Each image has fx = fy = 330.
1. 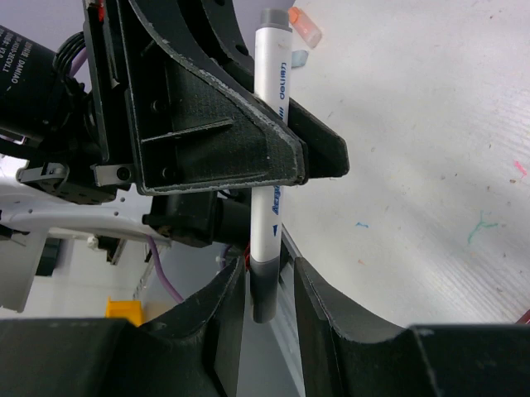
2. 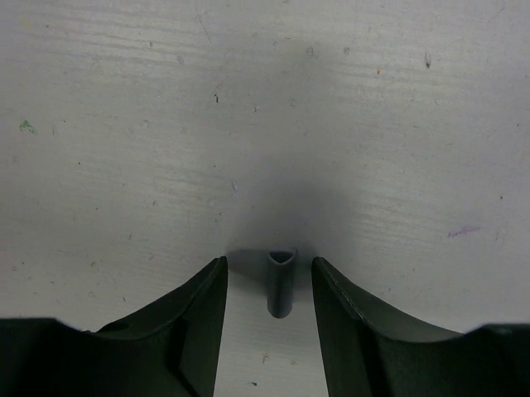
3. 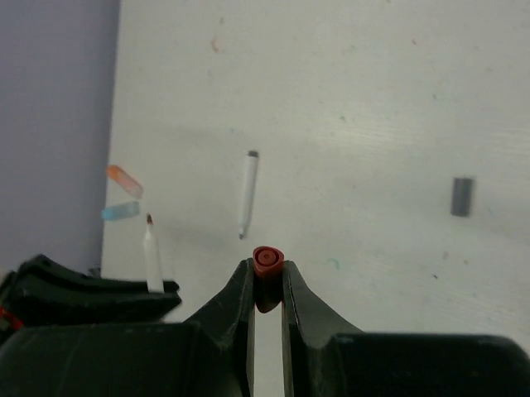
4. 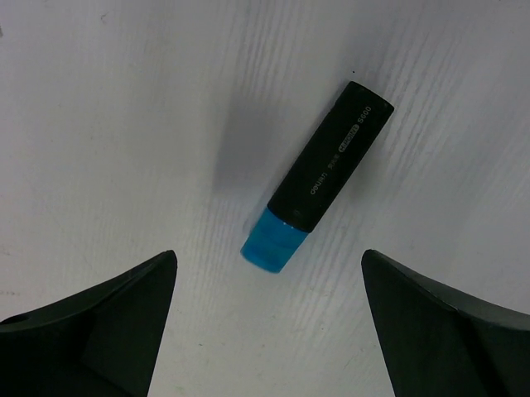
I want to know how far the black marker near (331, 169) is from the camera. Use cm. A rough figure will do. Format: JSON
{"value_cm": 15}
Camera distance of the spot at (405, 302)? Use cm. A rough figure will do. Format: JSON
{"value_cm": 10}
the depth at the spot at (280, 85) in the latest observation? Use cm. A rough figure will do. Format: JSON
{"value_cm": 16}
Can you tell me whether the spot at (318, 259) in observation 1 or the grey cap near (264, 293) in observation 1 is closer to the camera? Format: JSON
{"value": "grey cap near (264, 293) in observation 1"}
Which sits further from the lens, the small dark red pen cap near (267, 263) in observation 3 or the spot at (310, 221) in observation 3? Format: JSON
{"value": "spot at (310, 221) in observation 3"}
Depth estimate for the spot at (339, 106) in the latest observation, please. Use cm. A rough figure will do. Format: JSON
{"value_cm": 15}
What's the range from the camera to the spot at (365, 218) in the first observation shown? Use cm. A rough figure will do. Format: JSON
{"value_cm": 33}
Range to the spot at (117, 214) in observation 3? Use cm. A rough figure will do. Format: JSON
{"value_cm": 62}
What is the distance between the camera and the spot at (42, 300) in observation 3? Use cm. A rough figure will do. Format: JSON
{"value_cm": 23}
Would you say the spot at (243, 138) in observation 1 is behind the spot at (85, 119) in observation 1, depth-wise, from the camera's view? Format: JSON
{"value": false}
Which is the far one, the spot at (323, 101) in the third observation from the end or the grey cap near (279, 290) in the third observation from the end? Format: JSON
{"value": "grey cap near (279, 290) in the third observation from the end"}
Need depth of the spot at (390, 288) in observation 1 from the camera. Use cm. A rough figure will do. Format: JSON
{"value_cm": 28}
